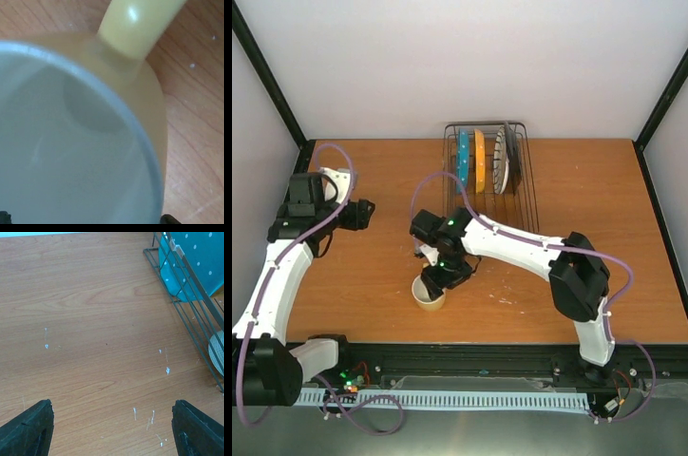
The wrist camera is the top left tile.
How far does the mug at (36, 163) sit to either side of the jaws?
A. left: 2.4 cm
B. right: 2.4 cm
A. left: 2.4 cm
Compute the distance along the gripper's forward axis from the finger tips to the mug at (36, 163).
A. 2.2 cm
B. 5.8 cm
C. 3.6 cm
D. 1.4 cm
C. 3.6 cm
